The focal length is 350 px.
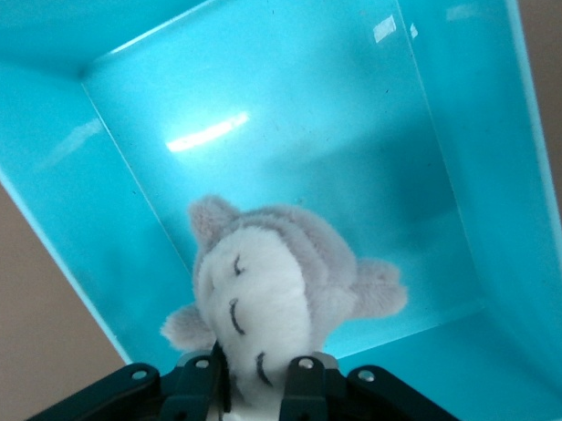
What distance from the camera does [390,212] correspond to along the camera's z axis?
0.895 ft

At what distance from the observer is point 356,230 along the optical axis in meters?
0.278

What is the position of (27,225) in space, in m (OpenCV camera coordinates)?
(-0.205, 0.012, 0.286)

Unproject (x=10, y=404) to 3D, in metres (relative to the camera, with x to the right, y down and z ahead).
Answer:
(-0.264, 0.190, 0.343)

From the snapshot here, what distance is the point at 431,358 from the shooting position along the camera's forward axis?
0.277 m

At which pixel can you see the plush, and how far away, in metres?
(264, 295), 0.122 metres

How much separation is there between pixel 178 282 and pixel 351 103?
0.613 feet

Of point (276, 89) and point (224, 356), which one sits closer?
point (224, 356)

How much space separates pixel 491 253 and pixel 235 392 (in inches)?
8.21

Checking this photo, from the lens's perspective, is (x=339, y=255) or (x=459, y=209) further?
(x=459, y=209)

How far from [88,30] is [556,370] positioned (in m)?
0.353

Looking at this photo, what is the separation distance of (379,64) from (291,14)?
0.221ft

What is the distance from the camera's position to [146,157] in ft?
0.876

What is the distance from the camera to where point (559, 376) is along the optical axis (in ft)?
0.710

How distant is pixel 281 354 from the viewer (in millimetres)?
119

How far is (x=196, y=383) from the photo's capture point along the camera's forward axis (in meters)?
0.109

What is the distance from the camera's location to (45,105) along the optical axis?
0.212 m

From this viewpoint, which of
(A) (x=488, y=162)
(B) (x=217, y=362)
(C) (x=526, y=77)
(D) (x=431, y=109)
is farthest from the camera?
(D) (x=431, y=109)
